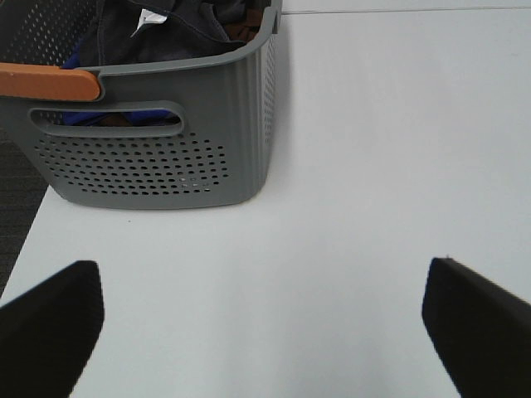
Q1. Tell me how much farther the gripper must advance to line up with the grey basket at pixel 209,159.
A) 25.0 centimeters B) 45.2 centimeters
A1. A) 25.0 centimeters

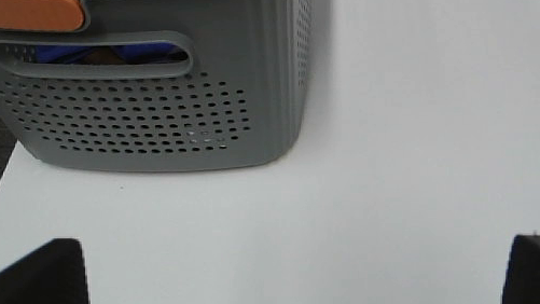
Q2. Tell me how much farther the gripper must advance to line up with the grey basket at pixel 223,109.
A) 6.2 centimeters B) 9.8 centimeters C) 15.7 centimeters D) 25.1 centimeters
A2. D) 25.1 centimeters

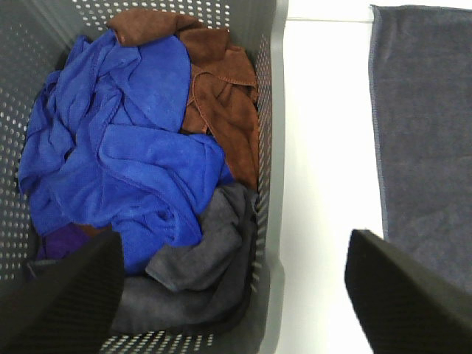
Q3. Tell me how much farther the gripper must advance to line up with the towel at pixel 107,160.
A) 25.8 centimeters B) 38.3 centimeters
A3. A) 25.8 centimeters

